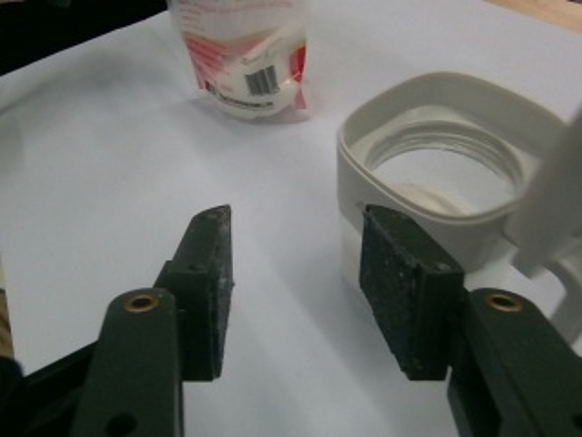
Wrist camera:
Q1. How far is the surface at [421, 401] beyond the surface at [424, 319] as seen from the camera in centimeters?
A1. Looks like 11.3 cm.

Q2. Tell me how far into the scene the jar located at [428, 173] sits, measured from the camera. Give it in centimeters.
A2. Roughly 27.8 cm from the viewpoint.

Q3. The surface at [73, 190] closer than the surface at [411, 44]? (yes/no)
A3. Yes.

Q4. Is the surface at [364, 334] nearer the camera than the surface at [40, 314] is? (yes/no)
A4. Yes.

